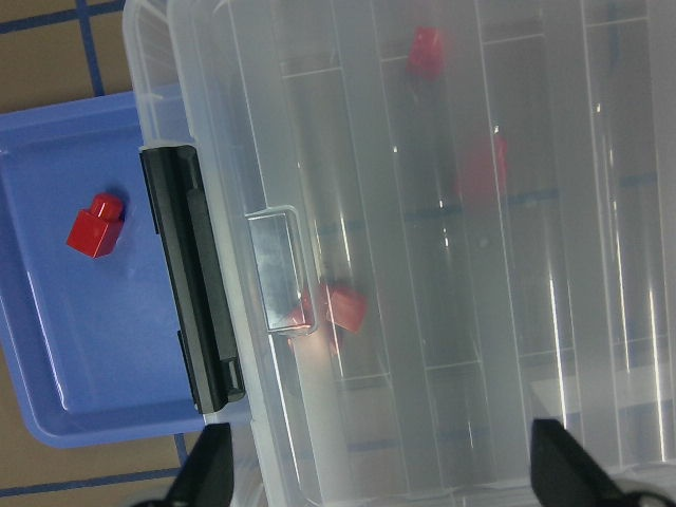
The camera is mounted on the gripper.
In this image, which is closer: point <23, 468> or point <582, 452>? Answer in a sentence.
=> Point <582, 452> is the nearer one.
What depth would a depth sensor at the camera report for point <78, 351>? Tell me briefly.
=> 500 mm.
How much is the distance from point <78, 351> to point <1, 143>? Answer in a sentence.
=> I get 215 mm.
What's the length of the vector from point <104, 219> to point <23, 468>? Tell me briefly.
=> Close to 295 mm.
